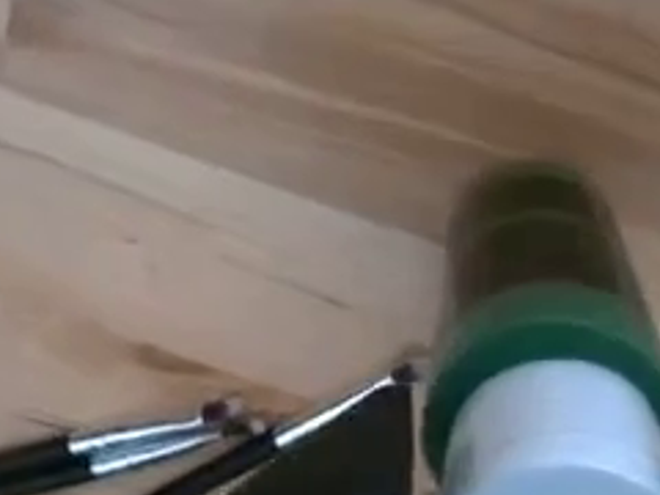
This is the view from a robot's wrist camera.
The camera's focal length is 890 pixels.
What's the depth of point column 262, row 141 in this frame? around 18.3 centimetres
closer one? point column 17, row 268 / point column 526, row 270 point column 526, row 270
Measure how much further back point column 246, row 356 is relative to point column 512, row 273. around 7.6 centimetres
